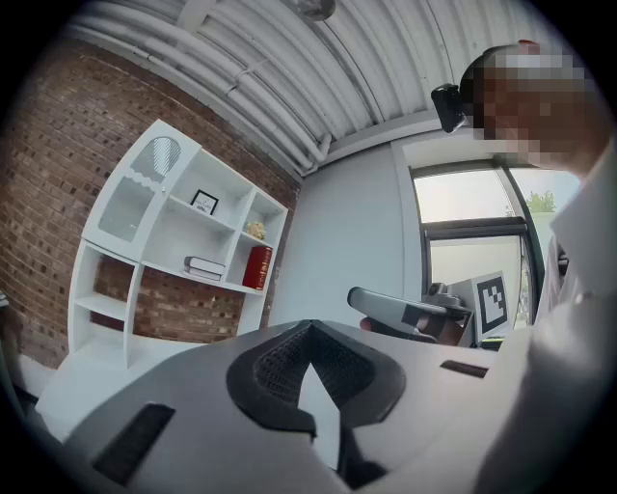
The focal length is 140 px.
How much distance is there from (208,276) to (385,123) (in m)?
1.854

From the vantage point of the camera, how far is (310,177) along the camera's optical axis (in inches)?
65.55

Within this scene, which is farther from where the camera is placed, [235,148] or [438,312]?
[235,148]

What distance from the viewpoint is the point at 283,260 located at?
4.559 ft

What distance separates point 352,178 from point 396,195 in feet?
1.547

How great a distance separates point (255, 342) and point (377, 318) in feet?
0.404

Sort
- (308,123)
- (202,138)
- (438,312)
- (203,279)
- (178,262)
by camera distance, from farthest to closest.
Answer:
(308,123), (202,138), (178,262), (203,279), (438,312)

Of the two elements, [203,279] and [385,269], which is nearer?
[203,279]

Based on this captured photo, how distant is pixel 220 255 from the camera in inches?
31.72

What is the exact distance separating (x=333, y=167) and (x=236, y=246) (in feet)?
4.198

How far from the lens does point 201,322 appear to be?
799 mm

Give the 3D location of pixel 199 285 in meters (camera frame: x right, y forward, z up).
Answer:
(-0.735, 0.828, -0.247)

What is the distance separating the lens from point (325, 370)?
8.3 cm

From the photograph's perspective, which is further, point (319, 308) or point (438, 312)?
point (319, 308)

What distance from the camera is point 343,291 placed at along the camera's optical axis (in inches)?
36.20

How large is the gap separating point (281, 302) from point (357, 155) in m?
1.612

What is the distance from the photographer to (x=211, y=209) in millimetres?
838

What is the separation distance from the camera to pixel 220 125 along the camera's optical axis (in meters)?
0.928

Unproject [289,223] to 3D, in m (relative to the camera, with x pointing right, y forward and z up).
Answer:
(-0.203, 1.523, 0.265)

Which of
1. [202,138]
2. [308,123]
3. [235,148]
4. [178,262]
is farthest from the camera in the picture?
[308,123]

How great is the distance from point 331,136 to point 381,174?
773mm

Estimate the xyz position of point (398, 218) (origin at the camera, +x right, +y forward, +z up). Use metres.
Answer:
(0.593, 0.866, 0.197)

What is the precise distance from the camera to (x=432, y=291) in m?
0.163
